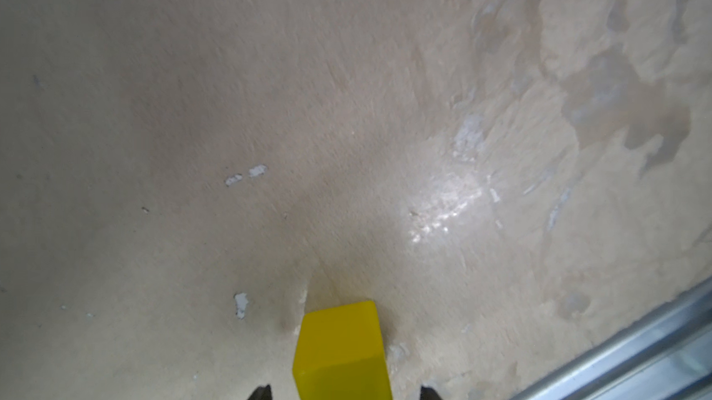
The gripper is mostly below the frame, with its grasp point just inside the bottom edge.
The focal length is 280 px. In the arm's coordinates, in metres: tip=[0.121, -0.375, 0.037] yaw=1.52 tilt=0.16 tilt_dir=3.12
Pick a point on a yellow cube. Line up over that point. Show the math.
Yellow cube: at (340, 357)
Going straight down, the gripper lands at: (343, 380)
Gap right in the picture ≈ -0.001 m
Gap up in the picture ≈ 0.011 m
Picture right, in the arm's axes = (cos(yaw), sin(yaw)) = (cos(1.52), sin(1.52)) = (0.051, 0.999)
Picture up, in the arm's axes = (-sin(yaw), cos(yaw)) = (-0.999, 0.051)
Move = gap right × picture right + gap up × picture up = -0.001 × (0.051, 0.999) + 0.011 × (-0.999, 0.051) = (-0.011, 0.000) m
New position = tip + move = (0.121, -0.375) + (-0.011, 0.000) = (0.110, -0.375) m
Distance to move = √((-0.011)² + 0.000²) = 0.011 m
Already lined up (within 0.02 m)? 0.011 < 0.02, so yes
